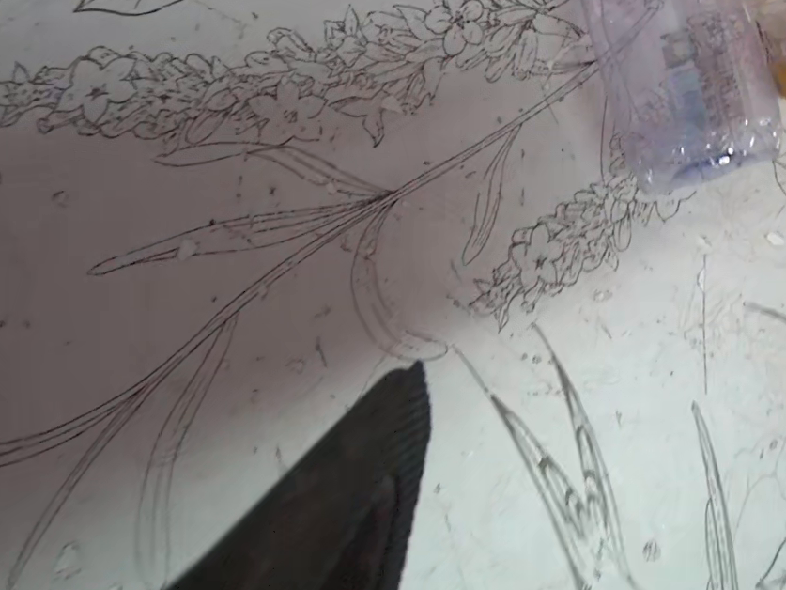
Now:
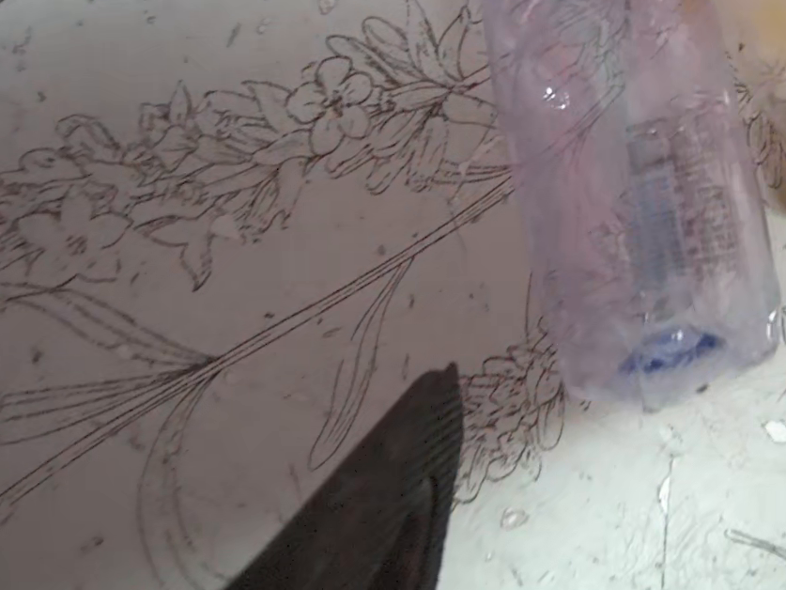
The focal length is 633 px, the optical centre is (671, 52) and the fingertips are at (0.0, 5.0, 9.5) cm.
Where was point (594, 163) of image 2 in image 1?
[641, 59]
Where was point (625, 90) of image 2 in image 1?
[659, 10]
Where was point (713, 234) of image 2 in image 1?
[724, 104]
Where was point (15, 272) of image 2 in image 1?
[251, 135]
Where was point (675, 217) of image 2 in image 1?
[698, 96]
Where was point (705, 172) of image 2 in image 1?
[718, 63]
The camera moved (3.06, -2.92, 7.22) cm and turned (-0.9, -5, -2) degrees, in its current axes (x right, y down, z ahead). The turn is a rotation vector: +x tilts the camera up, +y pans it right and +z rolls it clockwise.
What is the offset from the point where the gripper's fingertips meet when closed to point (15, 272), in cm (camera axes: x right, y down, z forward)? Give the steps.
Match in image 1: (251, 135)
Lens distortion: small
With the camera's turn undone = (251, 135) rotated by (0.9, 5, 2) degrees = (325, 108)
Parallax in x = 325 − 15 = 310 px
Pixels from centre = 325 − 671 = -346 px
Depth = (focal length × move right − pixels from centre × move ahead) / parallax = (633 × 3.06 − (-346) × 7.22) / 310 = (1936.98 − (-2498.12)) / 310 = 4435.1 / 310 = 14.3 cm
Right of the camera ≈ -14.9 cm
Down from the camera ≈ 4.7 cm
Offset = (right, down, depth) − fingertips = (-14.9, 4.7, 14.3) − (0.0, 5.0, 9.5) = (-14.9, -0.3, 4.8) cm
Is that point where the fingertips would close? no
